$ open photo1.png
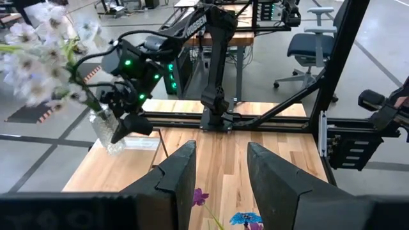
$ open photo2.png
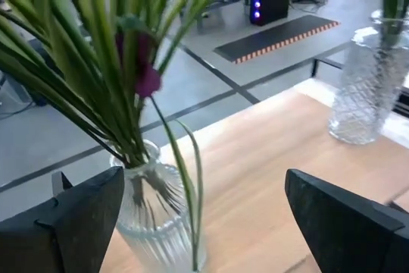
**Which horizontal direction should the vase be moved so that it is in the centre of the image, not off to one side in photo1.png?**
right

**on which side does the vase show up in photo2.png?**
right

